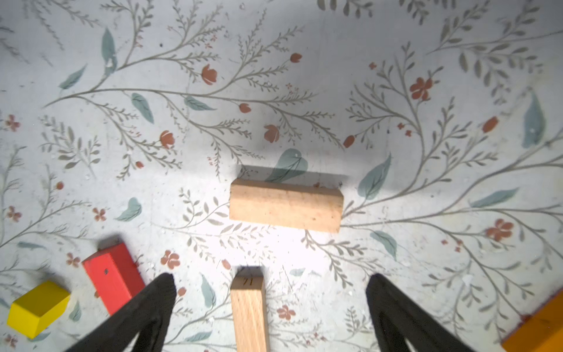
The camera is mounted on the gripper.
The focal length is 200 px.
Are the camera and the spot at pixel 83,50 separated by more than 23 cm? no
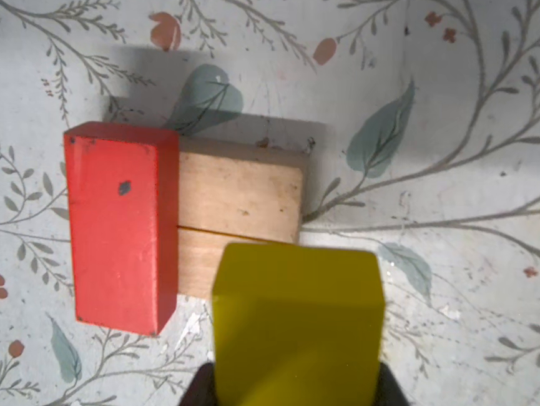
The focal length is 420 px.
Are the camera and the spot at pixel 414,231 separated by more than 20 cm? no
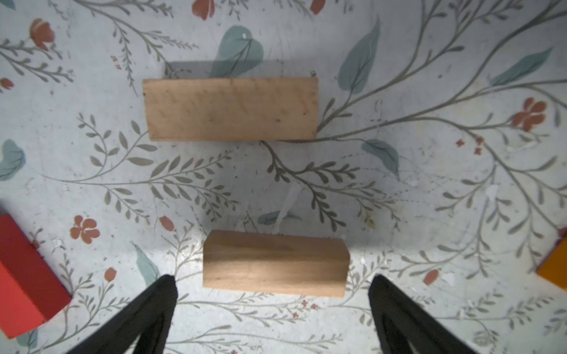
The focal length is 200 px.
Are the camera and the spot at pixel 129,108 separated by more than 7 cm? yes
